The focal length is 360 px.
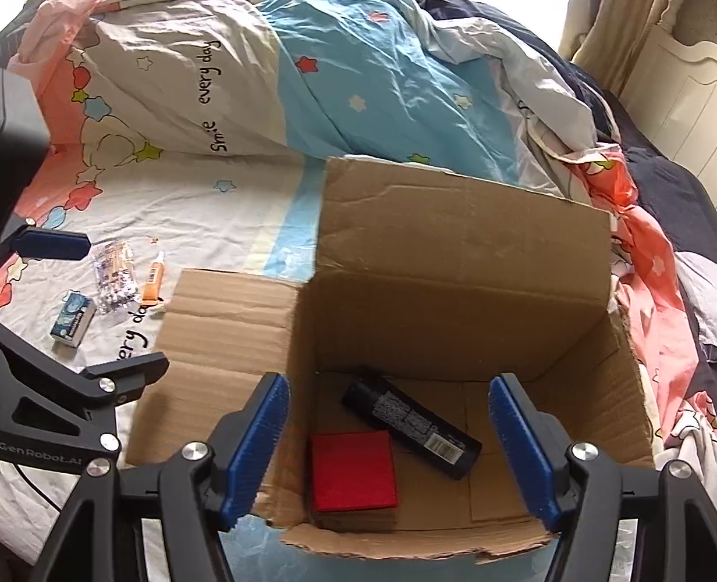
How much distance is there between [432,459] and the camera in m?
0.286

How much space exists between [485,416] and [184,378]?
285 millimetres

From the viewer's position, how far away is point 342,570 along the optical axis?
0.242 m

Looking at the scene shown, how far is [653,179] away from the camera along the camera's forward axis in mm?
607

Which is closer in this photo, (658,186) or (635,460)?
(635,460)

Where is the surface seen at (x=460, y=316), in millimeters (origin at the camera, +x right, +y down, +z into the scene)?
(76, 19, 259)

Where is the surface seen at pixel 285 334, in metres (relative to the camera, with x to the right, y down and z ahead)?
(-0.042, 0.025, 0.203)

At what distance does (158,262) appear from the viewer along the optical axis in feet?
1.317

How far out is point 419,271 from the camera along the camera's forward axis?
0.768 feet

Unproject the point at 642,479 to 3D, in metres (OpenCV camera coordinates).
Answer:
(0.070, 0.048, 0.059)

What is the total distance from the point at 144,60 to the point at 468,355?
0.651m

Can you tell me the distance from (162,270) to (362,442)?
0.317 m

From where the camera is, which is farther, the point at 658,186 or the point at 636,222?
the point at 658,186

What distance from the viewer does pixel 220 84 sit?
1.480 ft

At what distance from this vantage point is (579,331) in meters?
0.264

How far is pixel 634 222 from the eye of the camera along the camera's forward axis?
43.7 centimetres

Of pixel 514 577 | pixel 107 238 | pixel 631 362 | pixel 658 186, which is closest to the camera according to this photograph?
pixel 631 362

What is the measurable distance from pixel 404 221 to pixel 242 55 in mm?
423

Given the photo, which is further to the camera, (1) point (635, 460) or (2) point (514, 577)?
(2) point (514, 577)

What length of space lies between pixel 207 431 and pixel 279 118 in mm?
462

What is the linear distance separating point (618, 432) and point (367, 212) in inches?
10.03

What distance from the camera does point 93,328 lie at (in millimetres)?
346

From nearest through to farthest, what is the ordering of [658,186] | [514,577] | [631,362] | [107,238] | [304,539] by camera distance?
[304,539]
[631,362]
[514,577]
[107,238]
[658,186]
